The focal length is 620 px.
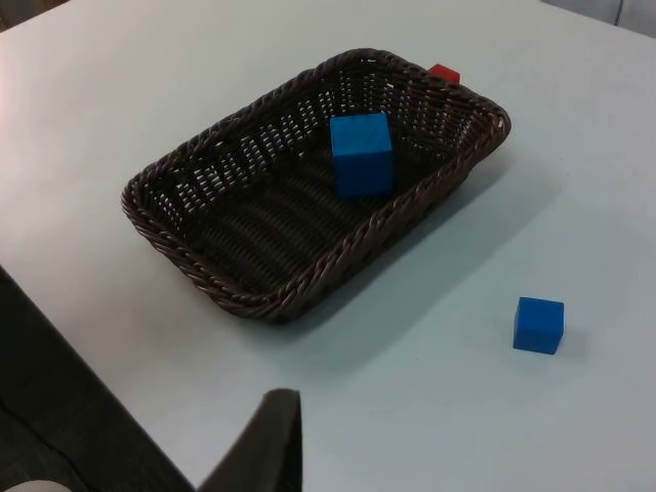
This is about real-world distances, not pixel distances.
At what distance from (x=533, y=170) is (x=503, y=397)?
239 mm

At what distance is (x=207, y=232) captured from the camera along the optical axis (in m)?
0.539

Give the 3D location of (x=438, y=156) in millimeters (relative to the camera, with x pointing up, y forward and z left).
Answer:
(99, 575, -102)

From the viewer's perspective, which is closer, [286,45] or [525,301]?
[525,301]

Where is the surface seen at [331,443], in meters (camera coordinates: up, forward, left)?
(-0.118, 0.411, -0.003)

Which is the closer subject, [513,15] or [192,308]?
[192,308]

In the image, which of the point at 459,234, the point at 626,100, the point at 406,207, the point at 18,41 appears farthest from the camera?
the point at 18,41

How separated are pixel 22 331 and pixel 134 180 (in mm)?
1142

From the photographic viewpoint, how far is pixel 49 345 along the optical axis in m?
1.440

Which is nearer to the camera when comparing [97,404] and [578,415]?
[578,415]

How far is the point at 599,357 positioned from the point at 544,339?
0.042 m

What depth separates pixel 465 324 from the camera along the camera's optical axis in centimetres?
46.4

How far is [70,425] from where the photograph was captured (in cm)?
130.0

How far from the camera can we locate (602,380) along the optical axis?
425 mm

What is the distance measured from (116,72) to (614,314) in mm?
599

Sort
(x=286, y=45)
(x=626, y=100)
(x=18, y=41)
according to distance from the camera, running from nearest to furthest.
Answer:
(x=626, y=100)
(x=286, y=45)
(x=18, y=41)

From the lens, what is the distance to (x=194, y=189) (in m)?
0.537

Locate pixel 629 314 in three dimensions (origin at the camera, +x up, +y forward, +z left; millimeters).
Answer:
(-37, 459, -221)

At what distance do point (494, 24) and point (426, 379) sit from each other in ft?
1.623

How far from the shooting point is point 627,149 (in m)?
0.580

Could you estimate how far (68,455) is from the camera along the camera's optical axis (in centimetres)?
125.6

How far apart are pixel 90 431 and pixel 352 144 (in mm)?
1024

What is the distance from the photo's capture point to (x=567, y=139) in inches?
23.44
